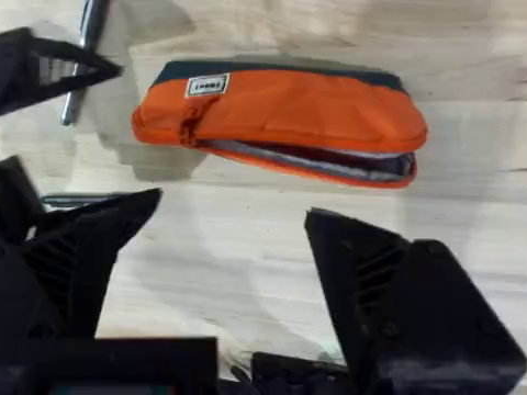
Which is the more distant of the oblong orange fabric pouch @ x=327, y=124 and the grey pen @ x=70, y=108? grey pen
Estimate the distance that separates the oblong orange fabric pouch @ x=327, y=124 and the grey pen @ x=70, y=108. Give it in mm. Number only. 271
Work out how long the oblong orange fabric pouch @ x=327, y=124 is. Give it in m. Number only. 0.218
